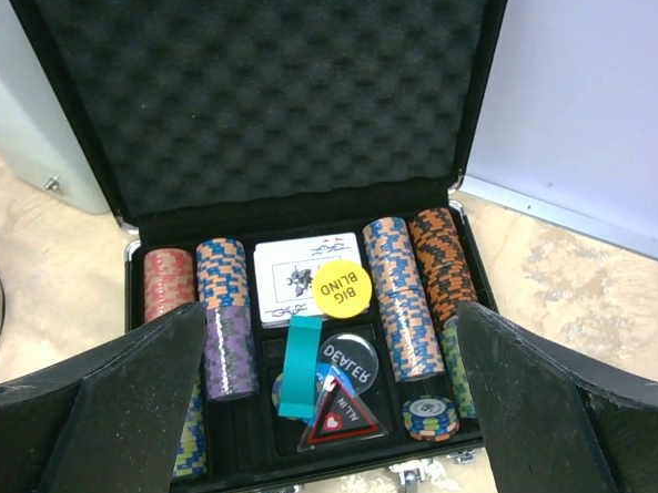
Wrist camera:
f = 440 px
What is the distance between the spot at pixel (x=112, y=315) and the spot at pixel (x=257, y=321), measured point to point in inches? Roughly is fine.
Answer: roughly 5 inches
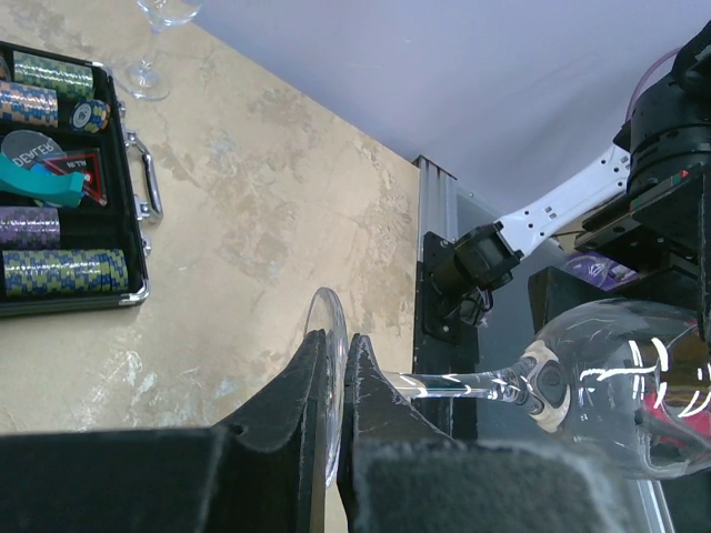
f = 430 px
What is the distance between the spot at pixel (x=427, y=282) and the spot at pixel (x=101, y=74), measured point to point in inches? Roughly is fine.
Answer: roughly 20 inches
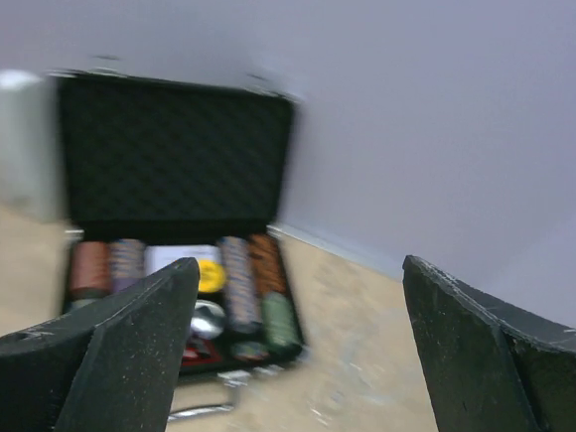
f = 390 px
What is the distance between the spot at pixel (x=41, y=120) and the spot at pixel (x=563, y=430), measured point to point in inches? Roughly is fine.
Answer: roughly 22 inches
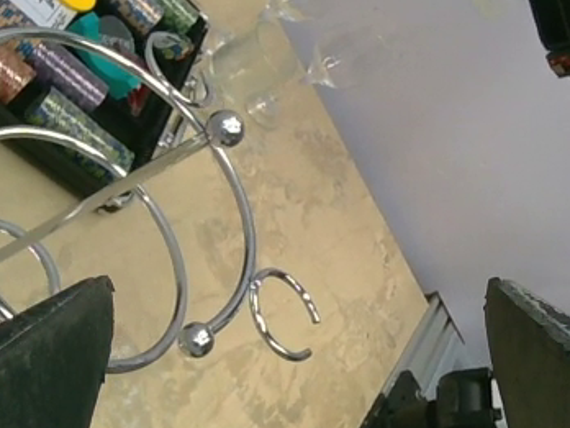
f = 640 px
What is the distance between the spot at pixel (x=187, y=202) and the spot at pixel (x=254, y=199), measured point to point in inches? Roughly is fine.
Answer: roughly 4 inches
